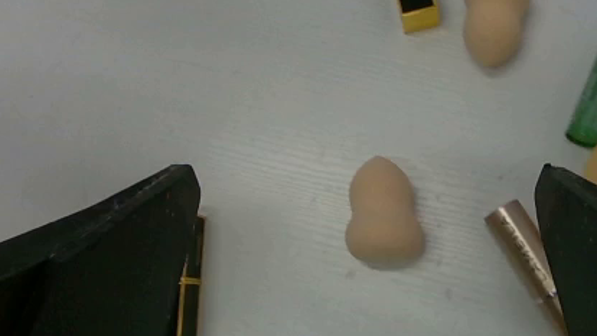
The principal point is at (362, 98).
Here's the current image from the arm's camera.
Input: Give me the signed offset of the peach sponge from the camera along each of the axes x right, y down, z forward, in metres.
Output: 0.010, 0.056, 0.281
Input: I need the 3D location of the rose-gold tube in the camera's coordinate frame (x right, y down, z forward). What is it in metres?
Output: 0.080, 0.073, 0.278
